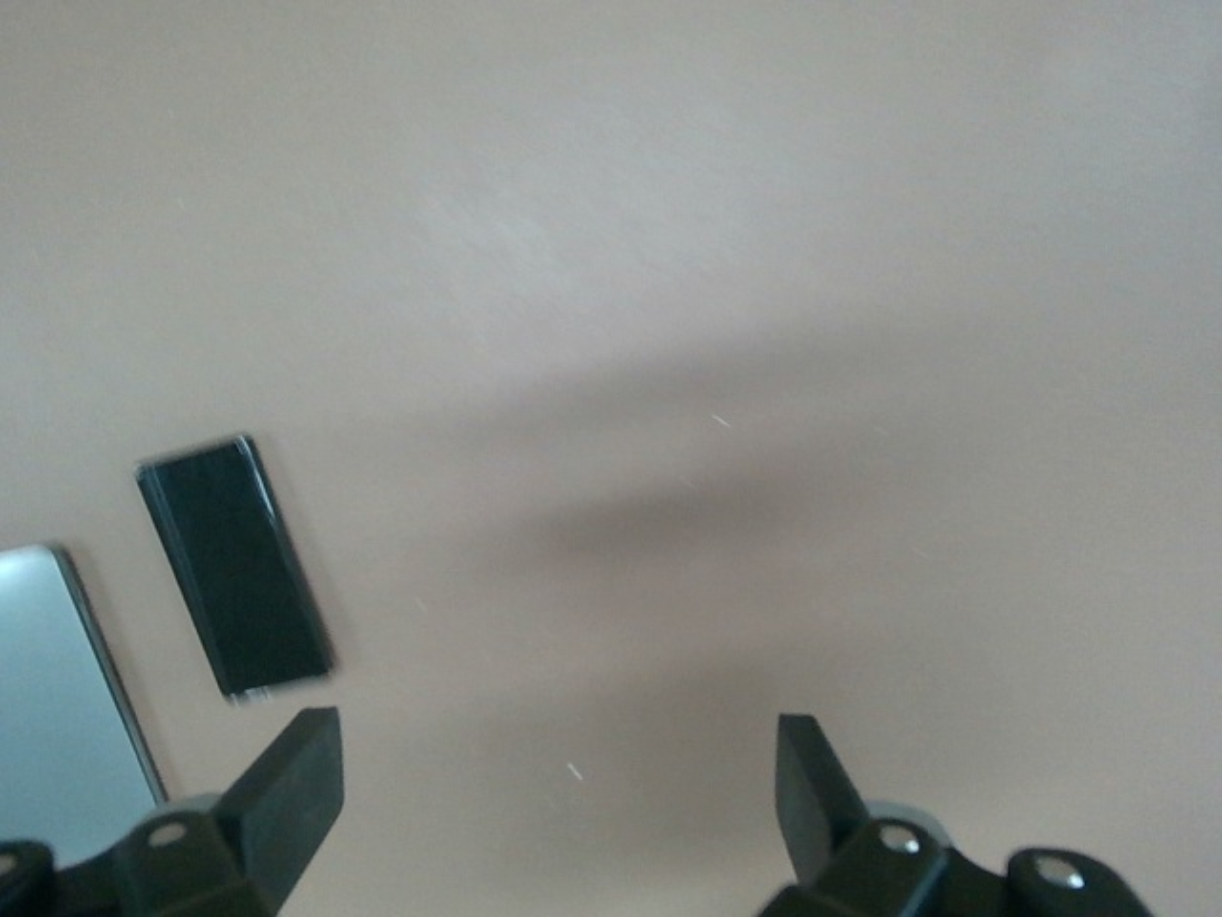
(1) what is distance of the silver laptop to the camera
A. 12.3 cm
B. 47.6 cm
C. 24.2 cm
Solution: B.
